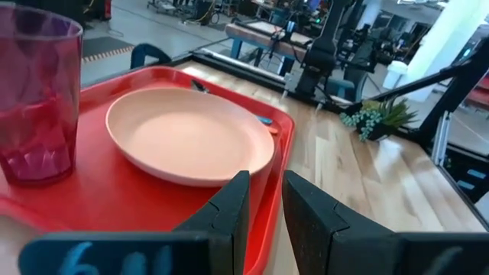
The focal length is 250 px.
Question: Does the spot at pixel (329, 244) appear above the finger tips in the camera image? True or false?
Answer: False.

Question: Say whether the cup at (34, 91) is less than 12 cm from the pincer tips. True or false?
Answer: False.

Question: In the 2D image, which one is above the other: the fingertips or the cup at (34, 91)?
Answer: The cup at (34, 91).

